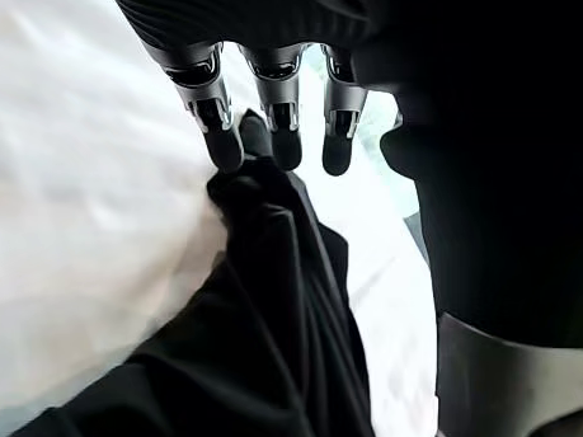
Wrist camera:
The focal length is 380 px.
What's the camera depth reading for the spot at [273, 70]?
0.150 m
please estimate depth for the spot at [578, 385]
0.067 m
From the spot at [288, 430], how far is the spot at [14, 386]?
0.105 m
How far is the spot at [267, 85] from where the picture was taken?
0.158 m
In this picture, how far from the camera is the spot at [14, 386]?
0.142 m
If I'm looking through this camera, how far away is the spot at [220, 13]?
0.081 m
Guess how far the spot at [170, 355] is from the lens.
0.172 m
